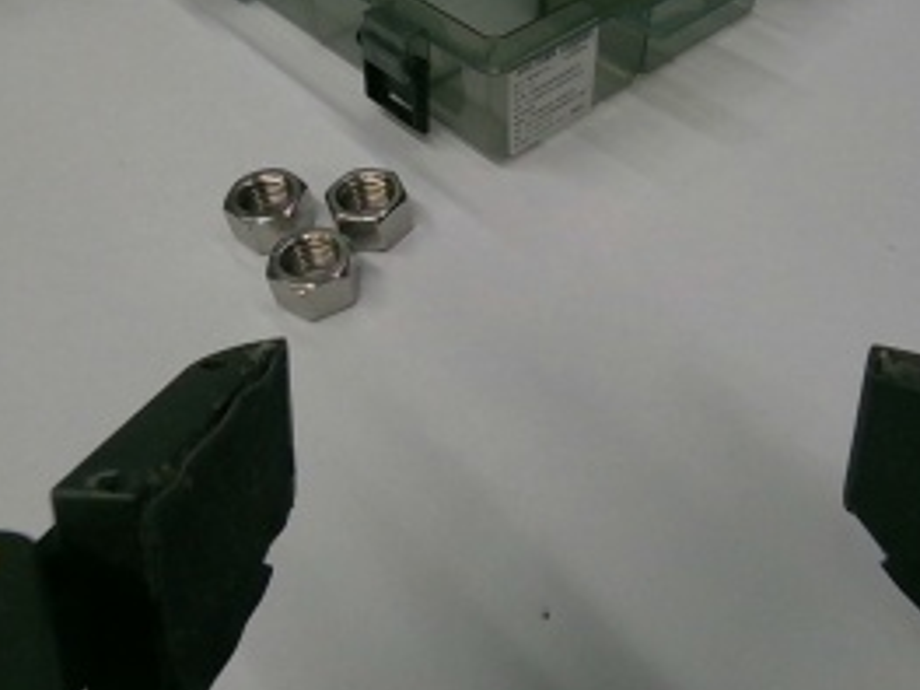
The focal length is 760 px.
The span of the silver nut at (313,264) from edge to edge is 2 cm.
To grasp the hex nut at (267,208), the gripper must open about 2 cm.
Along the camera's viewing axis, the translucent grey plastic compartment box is 25 cm out.
